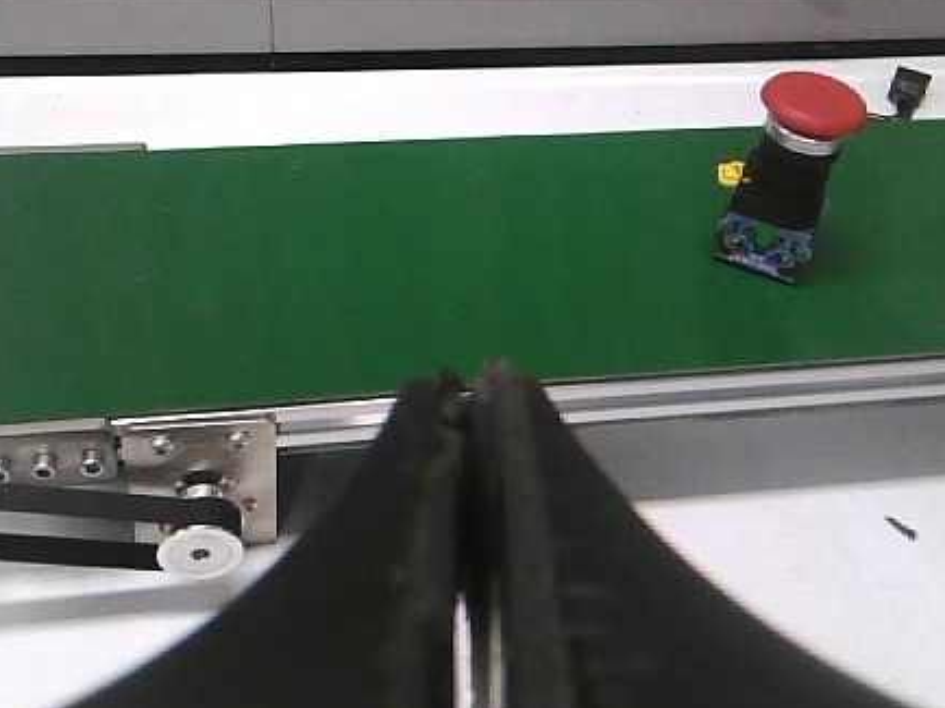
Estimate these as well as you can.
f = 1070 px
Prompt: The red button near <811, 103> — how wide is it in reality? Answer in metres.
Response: ~0.038 metres

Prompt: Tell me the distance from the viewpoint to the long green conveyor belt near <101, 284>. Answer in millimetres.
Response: ~400 millimetres

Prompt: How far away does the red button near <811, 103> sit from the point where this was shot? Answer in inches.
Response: ~16.1 inches

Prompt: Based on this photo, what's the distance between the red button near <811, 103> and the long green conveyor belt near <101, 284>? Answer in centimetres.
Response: ~27.5 centimetres

